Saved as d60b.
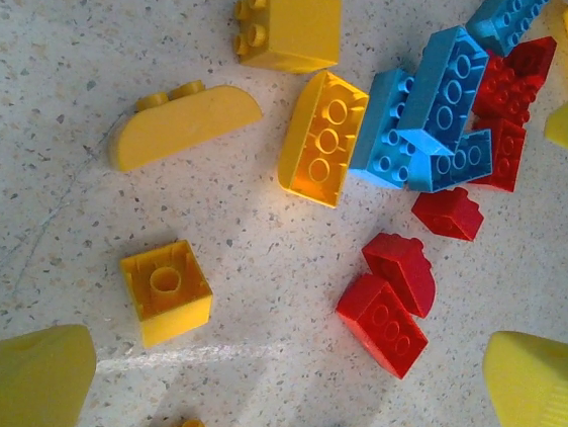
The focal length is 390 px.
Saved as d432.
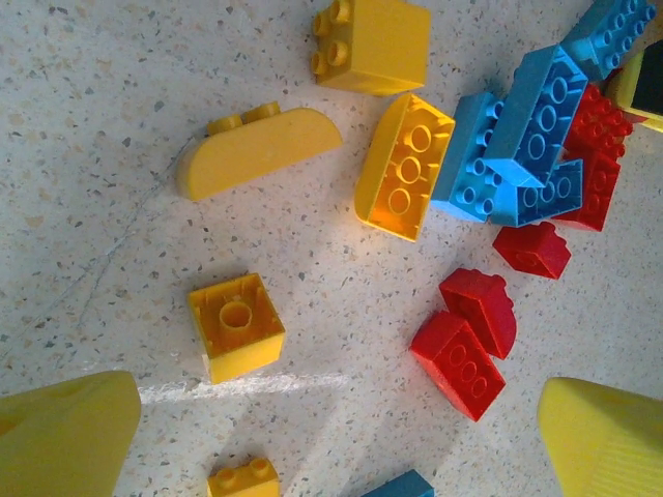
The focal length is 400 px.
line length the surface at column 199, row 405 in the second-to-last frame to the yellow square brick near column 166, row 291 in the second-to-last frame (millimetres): 79
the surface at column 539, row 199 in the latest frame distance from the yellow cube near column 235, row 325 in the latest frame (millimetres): 192
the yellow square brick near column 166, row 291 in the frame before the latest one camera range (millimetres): 169
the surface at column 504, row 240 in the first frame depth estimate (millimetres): 334
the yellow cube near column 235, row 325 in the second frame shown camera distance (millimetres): 170
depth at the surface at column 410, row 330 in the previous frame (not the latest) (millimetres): 253
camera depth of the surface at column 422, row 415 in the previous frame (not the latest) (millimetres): 308
